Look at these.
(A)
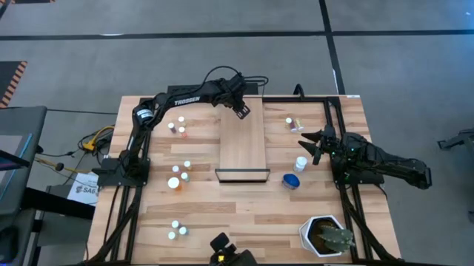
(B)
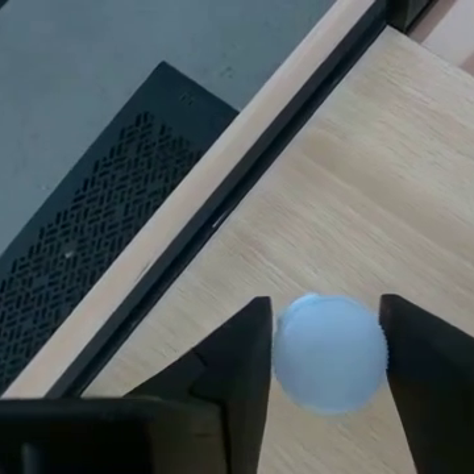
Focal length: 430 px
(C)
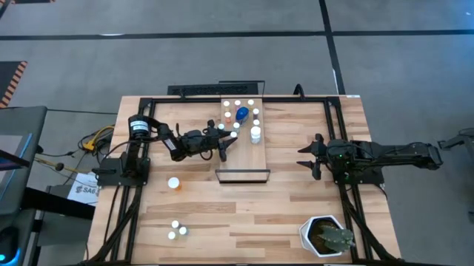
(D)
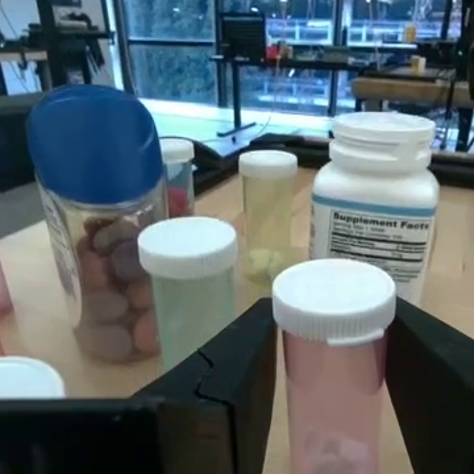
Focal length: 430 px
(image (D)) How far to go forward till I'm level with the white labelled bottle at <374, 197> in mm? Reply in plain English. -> The fingertips would draw even with the white labelled bottle at <374, 197> after a forward move of 58 mm.
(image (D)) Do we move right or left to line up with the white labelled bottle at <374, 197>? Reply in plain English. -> The lateral correction needed for the white labelled bottle at <374, 197> is to the right.
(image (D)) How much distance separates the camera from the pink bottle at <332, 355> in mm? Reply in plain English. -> The pink bottle at <332, 355> sits 85 mm from the camera.
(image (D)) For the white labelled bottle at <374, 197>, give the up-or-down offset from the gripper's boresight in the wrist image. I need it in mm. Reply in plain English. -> The gripper's vertical error to the white labelled bottle at <374, 197>, expressed in its own frame, is 16 mm up.
